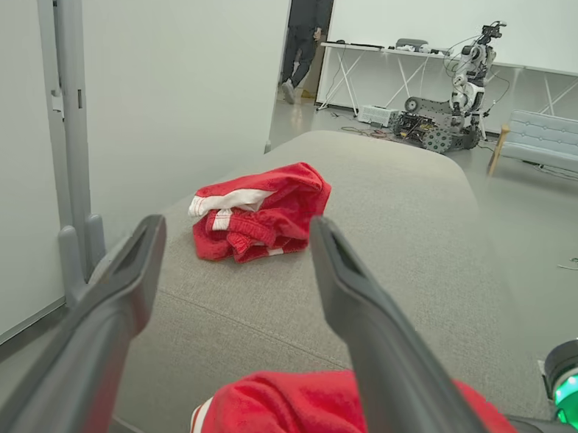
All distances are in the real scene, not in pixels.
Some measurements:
Between the point at (473, 101) and the point at (24, 230), the distance is 317 cm.
Of the point at (24, 230) and the point at (542, 23), the one farther from the camera is the point at (542, 23).
The range from the camera to the point at (386, 18) is 362 cm.
Relative to the camera, the point at (564, 95) sits at a depth of 312 cm.
The extra depth of the point at (425, 94) over the point at (473, 101) is 74 cm.
The 3D distance between the point at (542, 23) and the point at (542, 267) comes to 253 cm.
The distance from the camera to the point at (542, 267) is 151 cm.
